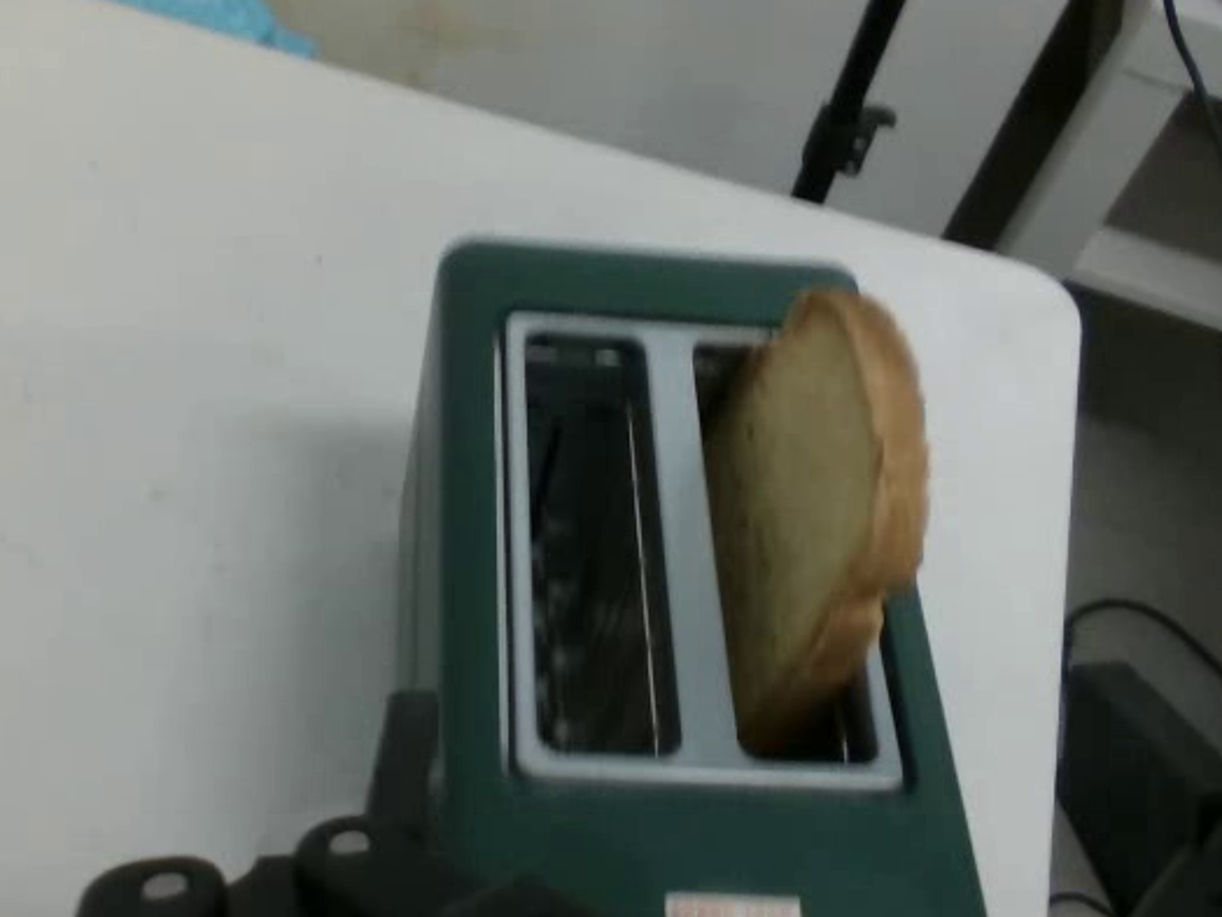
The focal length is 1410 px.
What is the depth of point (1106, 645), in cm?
125.5
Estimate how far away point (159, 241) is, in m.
0.613
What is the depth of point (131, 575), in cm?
52.1
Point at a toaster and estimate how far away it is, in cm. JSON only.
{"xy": [469, 579], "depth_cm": 35.5}
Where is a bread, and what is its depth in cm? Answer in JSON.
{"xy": [819, 540], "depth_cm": 35.3}
